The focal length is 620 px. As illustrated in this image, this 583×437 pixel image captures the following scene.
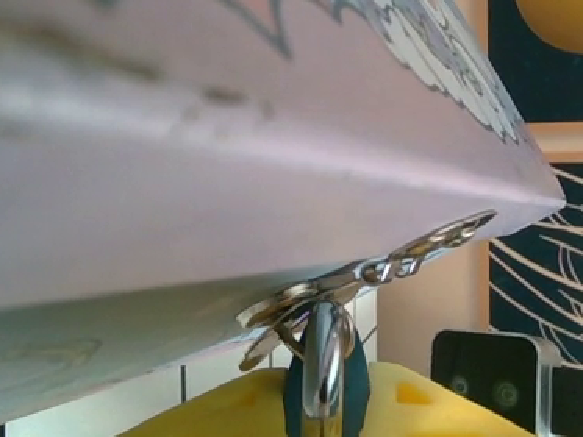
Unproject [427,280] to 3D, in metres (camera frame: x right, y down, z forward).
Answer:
(0.148, 0.066, 0.672)

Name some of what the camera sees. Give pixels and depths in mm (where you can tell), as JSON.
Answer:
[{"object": "tin", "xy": [99, 110]}, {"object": "padlock", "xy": [322, 397], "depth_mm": 73}]

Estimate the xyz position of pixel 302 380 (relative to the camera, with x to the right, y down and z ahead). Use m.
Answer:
(0.001, 0.021, 0.082)

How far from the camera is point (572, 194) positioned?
24.58 inches

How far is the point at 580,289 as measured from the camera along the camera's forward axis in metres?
0.630

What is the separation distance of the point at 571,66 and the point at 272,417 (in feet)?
2.090

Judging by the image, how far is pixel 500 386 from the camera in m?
0.219

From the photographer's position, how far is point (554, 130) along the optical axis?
62.5 centimetres

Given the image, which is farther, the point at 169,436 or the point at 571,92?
the point at 571,92

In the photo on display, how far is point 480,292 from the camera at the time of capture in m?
0.659

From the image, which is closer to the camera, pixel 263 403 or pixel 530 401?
pixel 263 403

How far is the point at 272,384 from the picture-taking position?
87mm

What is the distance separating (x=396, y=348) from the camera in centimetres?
68.6

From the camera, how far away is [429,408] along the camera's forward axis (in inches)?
3.08

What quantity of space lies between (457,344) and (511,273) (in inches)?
17.80

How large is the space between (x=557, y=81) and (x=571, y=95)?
0.80 inches

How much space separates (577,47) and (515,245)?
215 millimetres
